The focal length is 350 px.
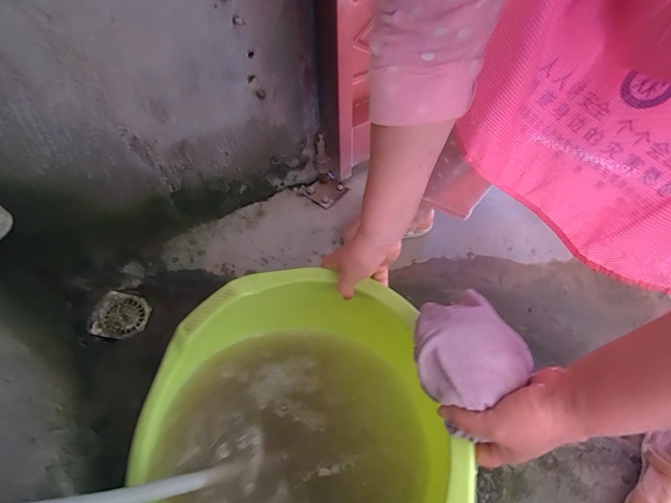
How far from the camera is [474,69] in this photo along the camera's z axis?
0.997 ft

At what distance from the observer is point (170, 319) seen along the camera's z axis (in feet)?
2.501

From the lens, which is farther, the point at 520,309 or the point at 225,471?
the point at 520,309

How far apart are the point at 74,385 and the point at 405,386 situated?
0.545 m

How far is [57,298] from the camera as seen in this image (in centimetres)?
70.8

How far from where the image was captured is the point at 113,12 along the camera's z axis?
0.480 metres

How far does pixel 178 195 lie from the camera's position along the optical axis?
749 mm

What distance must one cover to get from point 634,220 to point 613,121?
0.137m

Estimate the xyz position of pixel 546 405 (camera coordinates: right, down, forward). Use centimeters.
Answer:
(16.1, 11.7, 26.4)

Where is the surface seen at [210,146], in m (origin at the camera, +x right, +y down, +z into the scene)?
(-0.257, -0.215, 0.710)

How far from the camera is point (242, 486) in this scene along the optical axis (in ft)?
1.377

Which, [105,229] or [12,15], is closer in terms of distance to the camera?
[12,15]

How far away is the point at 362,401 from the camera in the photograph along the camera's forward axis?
0.528m

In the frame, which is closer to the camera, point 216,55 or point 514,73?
point 514,73

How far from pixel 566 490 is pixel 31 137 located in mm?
983

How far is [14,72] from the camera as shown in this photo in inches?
18.32

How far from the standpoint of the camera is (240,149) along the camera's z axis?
0.757 metres

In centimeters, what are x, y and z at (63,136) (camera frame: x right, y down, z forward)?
(-43.5, -18.4, 55.4)

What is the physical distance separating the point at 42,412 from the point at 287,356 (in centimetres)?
35.0

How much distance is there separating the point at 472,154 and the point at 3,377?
68.1 centimetres

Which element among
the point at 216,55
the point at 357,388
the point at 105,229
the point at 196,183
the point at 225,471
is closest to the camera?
the point at 225,471

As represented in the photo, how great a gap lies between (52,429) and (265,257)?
1.571ft

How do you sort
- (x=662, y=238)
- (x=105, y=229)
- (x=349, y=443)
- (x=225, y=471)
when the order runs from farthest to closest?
1. (x=105, y=229)
2. (x=349, y=443)
3. (x=225, y=471)
4. (x=662, y=238)
